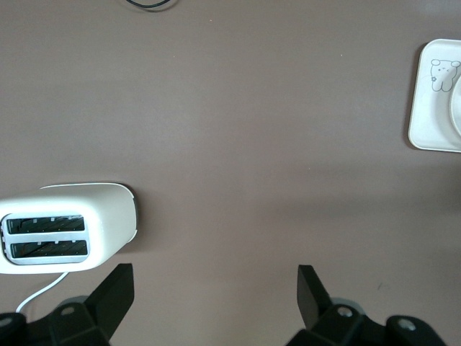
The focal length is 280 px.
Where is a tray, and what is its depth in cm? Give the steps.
Location: (432, 108)
Edge pixels: (434, 40), (434, 150)
Apparent span = 150 - 40 = 110 px
True span ≈ 22.3 cm
Distance = focal length * true span / apparent span = 280 * 22.3 / 110 = 56.8 cm
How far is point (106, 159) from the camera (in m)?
0.596
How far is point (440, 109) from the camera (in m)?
0.581
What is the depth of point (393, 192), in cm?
60.3
